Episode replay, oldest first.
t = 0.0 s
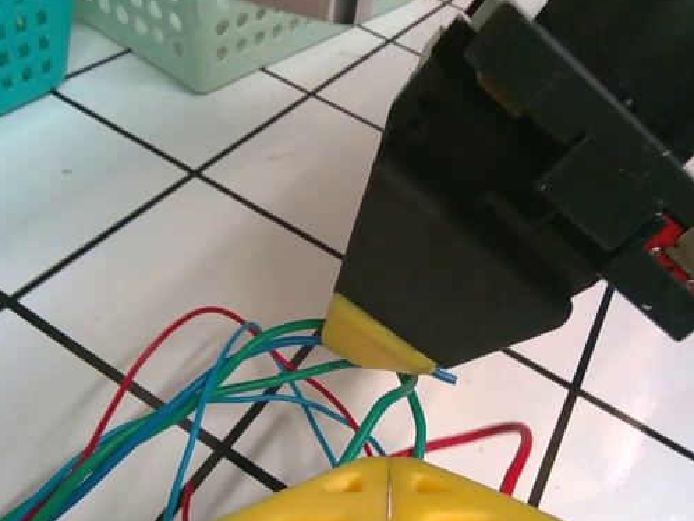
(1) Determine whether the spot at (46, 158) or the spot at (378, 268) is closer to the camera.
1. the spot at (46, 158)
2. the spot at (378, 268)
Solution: 2
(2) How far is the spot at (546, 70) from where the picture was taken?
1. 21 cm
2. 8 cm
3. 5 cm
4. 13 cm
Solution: 2
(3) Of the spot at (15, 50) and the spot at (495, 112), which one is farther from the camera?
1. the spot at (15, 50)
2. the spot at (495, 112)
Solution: 1
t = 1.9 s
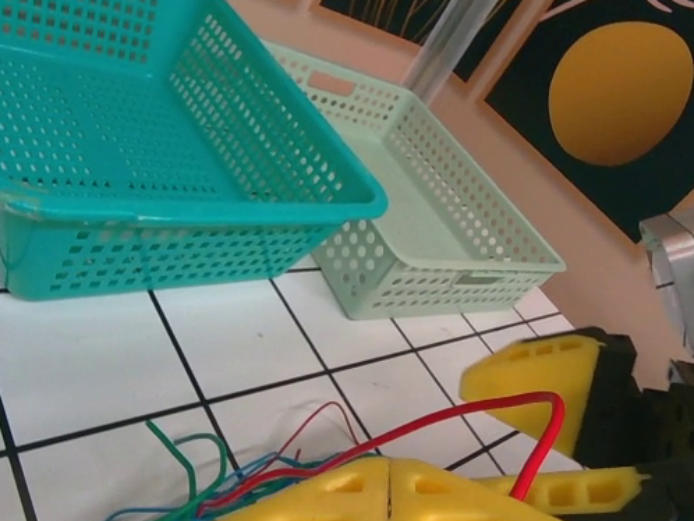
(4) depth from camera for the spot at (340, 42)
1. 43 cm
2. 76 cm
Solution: 2
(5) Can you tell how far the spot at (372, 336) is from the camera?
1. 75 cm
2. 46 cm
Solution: 2
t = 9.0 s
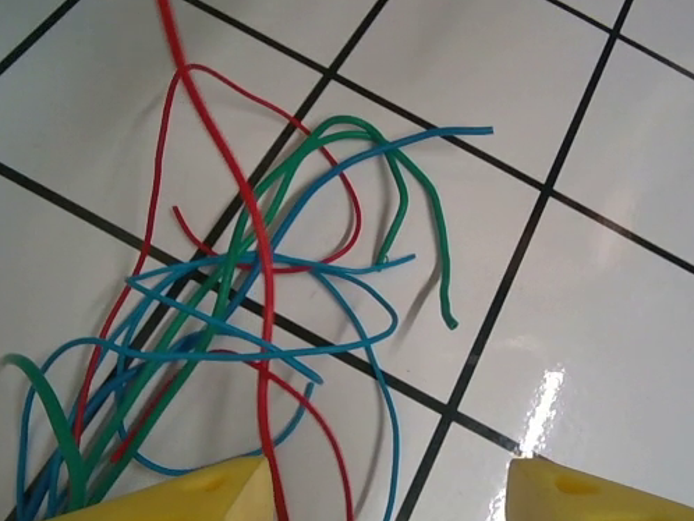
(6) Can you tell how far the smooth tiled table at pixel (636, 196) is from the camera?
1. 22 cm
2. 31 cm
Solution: 1
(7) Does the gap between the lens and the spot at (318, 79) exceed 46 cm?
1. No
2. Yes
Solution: 1
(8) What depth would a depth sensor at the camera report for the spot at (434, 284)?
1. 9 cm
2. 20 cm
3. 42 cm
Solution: 2
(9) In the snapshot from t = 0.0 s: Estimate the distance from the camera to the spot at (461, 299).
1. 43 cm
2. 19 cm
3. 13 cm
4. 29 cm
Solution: 3
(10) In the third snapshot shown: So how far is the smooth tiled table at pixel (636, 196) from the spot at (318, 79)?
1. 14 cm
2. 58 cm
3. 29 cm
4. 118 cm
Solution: 1
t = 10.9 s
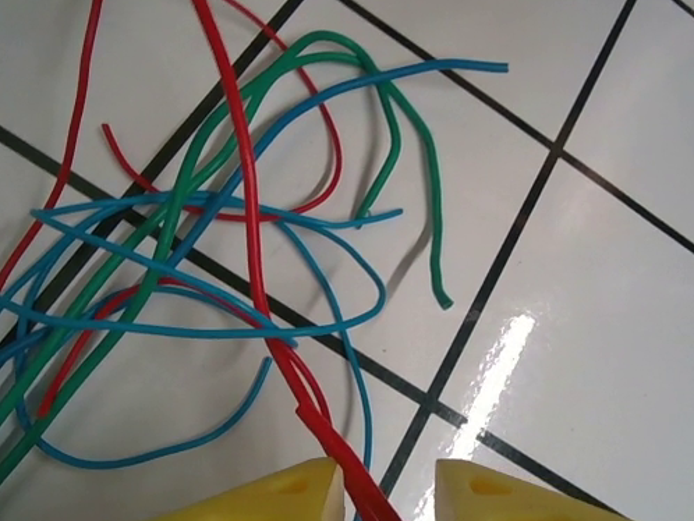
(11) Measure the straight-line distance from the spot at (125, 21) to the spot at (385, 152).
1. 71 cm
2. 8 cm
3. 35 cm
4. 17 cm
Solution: 2
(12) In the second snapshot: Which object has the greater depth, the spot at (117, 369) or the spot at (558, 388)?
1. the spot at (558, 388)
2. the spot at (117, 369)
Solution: 2
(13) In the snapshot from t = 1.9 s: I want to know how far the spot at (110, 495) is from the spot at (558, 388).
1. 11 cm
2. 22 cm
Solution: 2
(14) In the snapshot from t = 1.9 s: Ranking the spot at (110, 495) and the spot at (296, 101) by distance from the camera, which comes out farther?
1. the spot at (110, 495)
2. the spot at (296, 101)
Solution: 2
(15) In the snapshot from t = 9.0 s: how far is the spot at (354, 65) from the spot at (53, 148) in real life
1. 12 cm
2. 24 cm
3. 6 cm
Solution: 1
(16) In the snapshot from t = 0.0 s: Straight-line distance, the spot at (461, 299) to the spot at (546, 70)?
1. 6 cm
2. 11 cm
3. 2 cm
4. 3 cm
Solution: 1
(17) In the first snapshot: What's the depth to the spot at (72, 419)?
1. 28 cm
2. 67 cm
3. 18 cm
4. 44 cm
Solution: 3
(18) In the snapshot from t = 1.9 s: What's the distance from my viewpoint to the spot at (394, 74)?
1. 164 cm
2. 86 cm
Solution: 2
